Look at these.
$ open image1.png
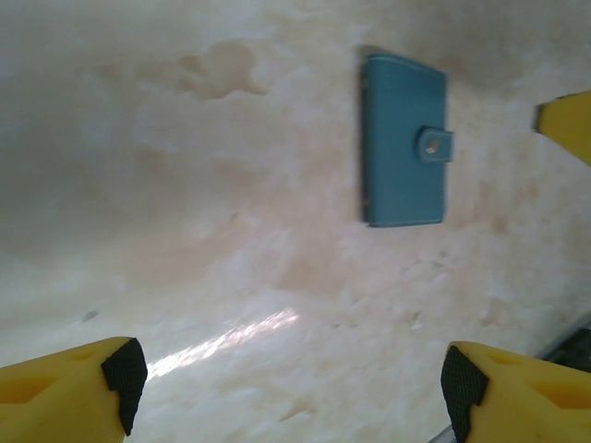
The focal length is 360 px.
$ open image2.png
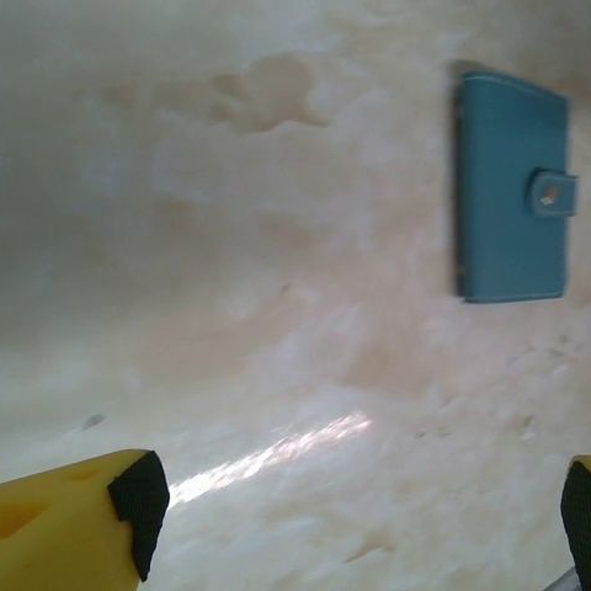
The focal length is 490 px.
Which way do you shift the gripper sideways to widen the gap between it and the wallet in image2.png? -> Left
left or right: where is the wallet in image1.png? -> Right
